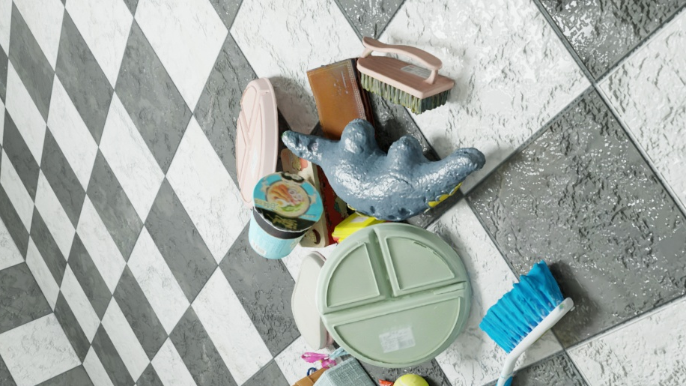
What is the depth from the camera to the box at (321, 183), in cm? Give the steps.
Edge pixels: (287, 149), (312, 248)
Physical span across the view ≈ 17.0 cm
Apparent span = √((312 - 287)² + (248 - 149)²) = 102 px
Focal length ≈ 690 px
Depth = focal length × physical span / apparent span = 690 × 17.0 / 102 = 115.0 cm
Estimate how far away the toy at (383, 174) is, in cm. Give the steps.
Edge pixels: (281, 137), (462, 183)
Physical span across the view ≈ 26.7 cm
Apparent span = √((462 - 281)² + (183 - 137)²) = 187 px
Depth = focal length × physical span / apparent span = 690 × 26.7 / 187 = 98.5 cm
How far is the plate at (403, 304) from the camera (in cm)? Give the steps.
Edge pixels: (316, 295), (471, 295)
Physical span across the view ≈ 23.0 cm
Apparent span = 471 - 316 = 155 px
Depth = focal length × physical span / apparent span = 690 × 23.0 / 155 = 102.4 cm
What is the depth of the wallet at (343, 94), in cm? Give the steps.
Edge pixels: (319, 66), (339, 138)
Physical span across the view ≈ 11.3 cm
Apparent span = √((339 - 319)² + (138 - 66)²) = 75 px
Depth = focal length × physical span / apparent span = 690 × 11.3 / 75 = 104.0 cm
